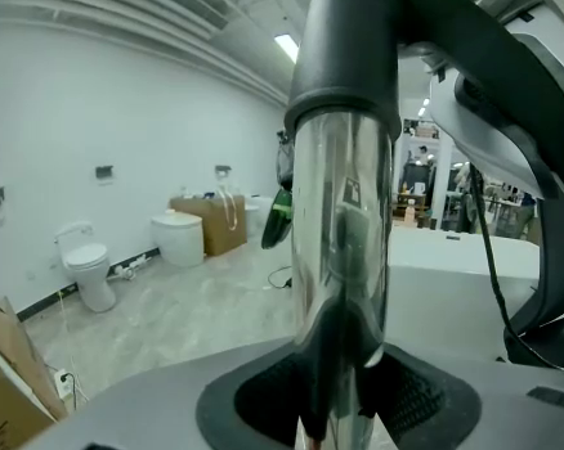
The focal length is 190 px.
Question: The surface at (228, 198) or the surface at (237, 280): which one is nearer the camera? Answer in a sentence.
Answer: The surface at (237, 280) is closest.

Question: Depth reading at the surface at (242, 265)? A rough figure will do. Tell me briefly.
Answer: Roughly 7 ft.

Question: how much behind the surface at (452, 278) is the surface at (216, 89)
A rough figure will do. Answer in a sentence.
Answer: It's 7 ft farther away.

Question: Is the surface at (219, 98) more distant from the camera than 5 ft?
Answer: Yes

